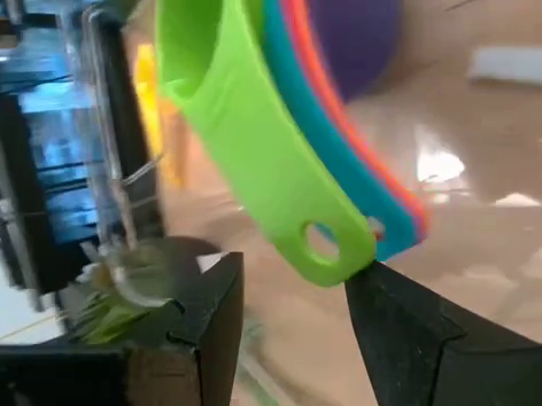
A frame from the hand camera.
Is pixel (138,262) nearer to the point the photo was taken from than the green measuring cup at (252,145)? nope
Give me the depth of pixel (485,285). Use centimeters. 14.6 cm
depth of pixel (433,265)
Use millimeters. 163 mm
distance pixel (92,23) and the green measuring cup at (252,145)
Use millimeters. 405 mm
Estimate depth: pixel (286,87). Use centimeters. 9.2 cm
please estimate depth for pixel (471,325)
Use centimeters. 6.5 cm
